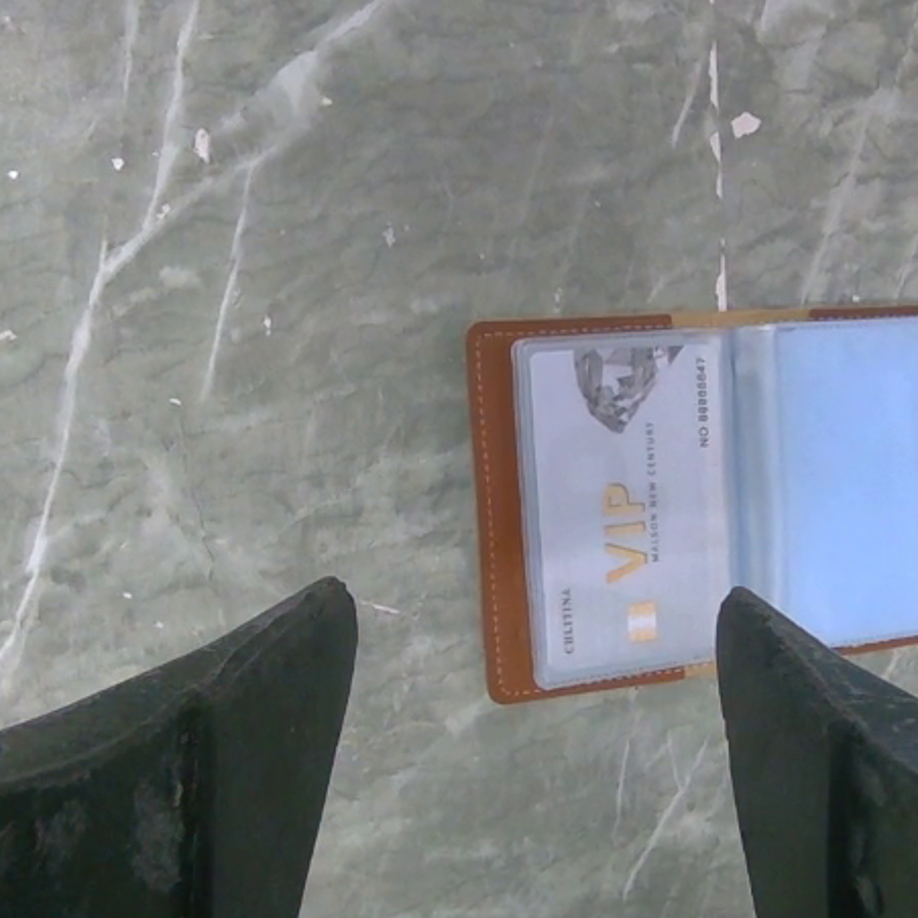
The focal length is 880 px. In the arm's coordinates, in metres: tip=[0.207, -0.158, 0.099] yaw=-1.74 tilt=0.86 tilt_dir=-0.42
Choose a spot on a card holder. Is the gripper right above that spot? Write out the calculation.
Card holder: pixel (725, 448)
Going straight down, the gripper lands at: (449, 534)
Gap right in the image ≈ 0.075 m
Gap up in the image ≈ 0.024 m
Image right, in the arm's axes = (cos(yaw), sin(yaw)) = (cos(-1.74), sin(-1.74)) = (-0.168, -0.986)
Image up, in the arm's axes = (-sin(yaw), cos(yaw)) = (0.986, -0.168)
Move = gap right × image right + gap up × image up = 0.075 × (-0.168, -0.986) + 0.024 × (0.986, -0.168) = (0.011, -0.078) m
New position = tip + move = (0.207, -0.158) + (0.011, -0.078) = (0.218, -0.236) m
Distance to move = √(0.011² + (-0.078)²) = 0.079 m
Lined up (within 0.02 m)? 0.079 ≥ 0.02, so no
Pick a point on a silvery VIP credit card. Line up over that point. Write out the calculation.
Silvery VIP credit card: pixel (623, 395)
Going straight down, the gripper lands at: (449, 534)
Gap right in the image ≈ 0.045 m
Gap up in the image ≈ 0.038 m
Image right, in the arm's axes = (cos(yaw), sin(yaw)) = (cos(-1.74), sin(-1.74)) = (-0.168, -0.986)
Image up, in the arm's axes = (-sin(yaw), cos(yaw)) = (0.986, -0.168)
Move = gap right × image right + gap up × image up = 0.045 × (-0.168, -0.986) + 0.038 × (0.986, -0.168) = (0.030, -0.051) m
New position = tip + move = (0.207, -0.158) + (0.030, -0.051) = (0.237, -0.209) m
Distance to move = √(0.030² + (-0.051)²) = 0.059 m
Lined up before moving (within 0.02 m)? 0.059 ≥ 0.02, so no
